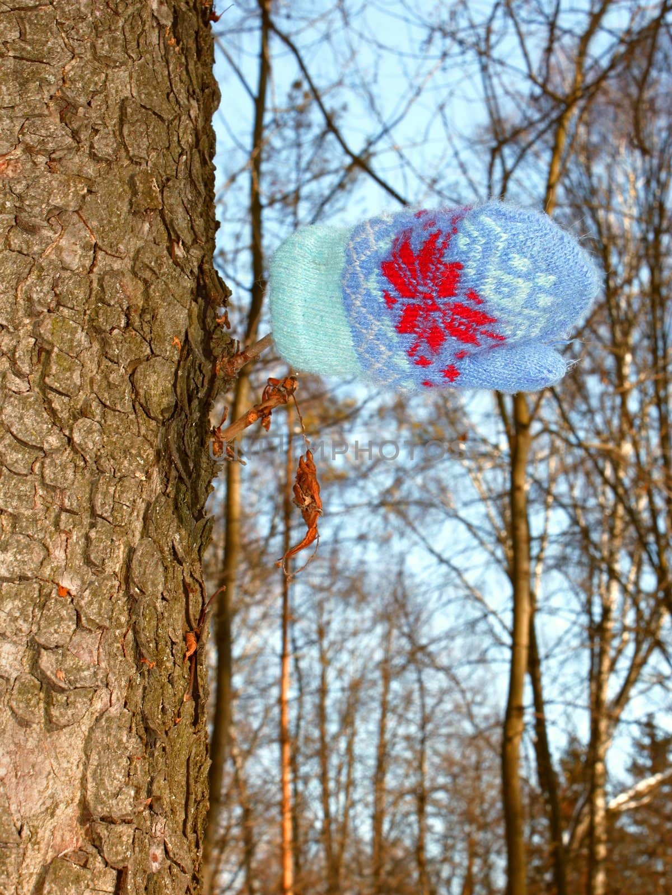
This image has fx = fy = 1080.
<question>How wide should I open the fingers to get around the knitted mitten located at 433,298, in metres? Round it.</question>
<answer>0.11 metres</answer>
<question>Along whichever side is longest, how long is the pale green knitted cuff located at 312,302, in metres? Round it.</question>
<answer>0.09 metres</answer>
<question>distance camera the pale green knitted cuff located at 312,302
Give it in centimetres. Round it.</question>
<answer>69 centimetres</answer>
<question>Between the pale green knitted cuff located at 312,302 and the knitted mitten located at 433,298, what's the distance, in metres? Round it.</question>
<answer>0.08 metres</answer>
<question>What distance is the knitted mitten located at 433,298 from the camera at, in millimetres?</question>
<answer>652 millimetres</answer>
